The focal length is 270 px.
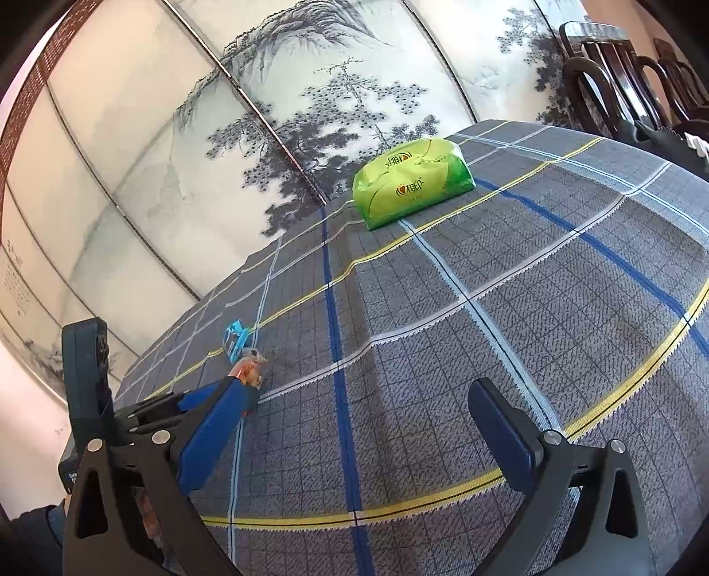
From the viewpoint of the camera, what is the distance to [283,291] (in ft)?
1.127

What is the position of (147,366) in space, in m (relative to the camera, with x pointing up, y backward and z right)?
(-0.172, -0.541, -0.541)

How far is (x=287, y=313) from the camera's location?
0.294m

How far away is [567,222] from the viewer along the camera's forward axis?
0.160m

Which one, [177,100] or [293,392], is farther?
[177,100]

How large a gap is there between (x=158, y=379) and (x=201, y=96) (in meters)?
0.654

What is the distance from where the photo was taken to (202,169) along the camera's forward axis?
558 mm

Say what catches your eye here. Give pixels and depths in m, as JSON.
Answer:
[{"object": "orange packet", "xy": [251, 372], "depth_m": 0.219}, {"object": "blue snack", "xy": [235, 339], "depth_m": 0.279}, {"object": "green pack", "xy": [412, 186], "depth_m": 0.272}]

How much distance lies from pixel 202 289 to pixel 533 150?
89.5 cm

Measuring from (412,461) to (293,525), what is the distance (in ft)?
0.276

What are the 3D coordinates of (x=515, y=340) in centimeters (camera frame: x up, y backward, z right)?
(-2.2, -13.2, 8.9)

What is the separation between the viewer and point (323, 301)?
0.272 meters

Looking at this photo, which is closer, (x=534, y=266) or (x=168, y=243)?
(x=534, y=266)

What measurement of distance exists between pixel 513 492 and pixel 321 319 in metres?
0.209

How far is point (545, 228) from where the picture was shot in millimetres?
171

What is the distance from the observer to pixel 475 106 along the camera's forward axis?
578mm

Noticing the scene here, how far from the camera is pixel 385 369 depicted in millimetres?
165

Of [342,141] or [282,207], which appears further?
[282,207]
